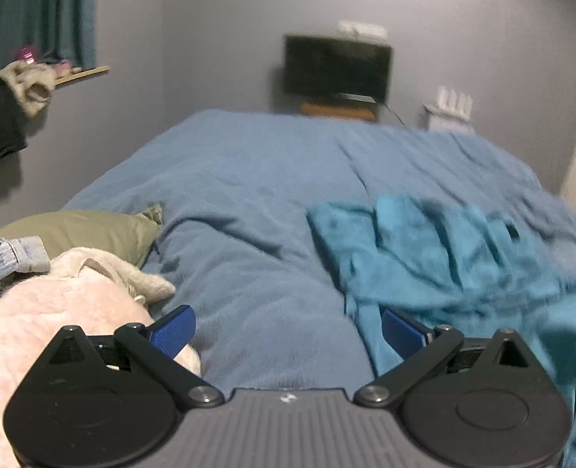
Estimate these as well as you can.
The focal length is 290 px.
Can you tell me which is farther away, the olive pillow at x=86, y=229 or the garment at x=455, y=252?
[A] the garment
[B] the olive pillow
A
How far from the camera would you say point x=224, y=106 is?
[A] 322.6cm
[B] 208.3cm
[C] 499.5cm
B
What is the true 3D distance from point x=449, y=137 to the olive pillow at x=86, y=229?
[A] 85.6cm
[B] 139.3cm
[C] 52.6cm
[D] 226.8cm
B
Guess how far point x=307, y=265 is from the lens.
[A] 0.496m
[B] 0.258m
A
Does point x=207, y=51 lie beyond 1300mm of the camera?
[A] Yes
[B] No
A
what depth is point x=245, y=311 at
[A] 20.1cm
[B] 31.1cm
B
